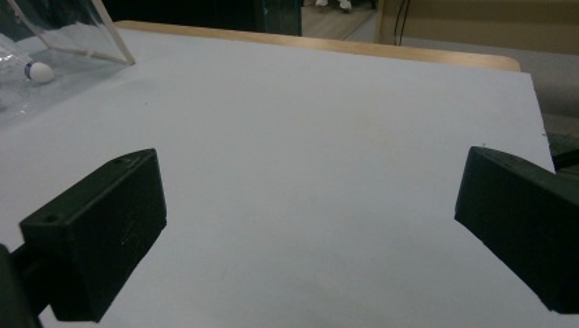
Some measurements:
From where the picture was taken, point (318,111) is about 30 centimeters away.
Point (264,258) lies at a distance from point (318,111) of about 17 centimeters.
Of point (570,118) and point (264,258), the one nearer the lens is point (264,258).
